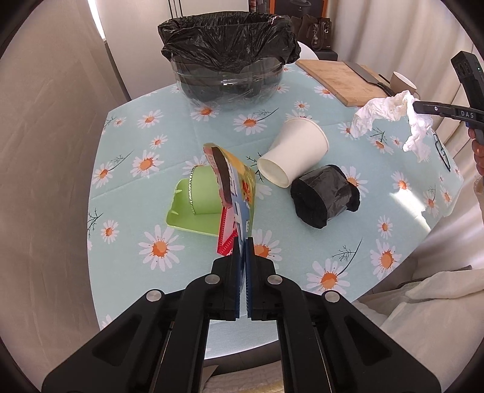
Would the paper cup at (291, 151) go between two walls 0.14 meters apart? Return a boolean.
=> True
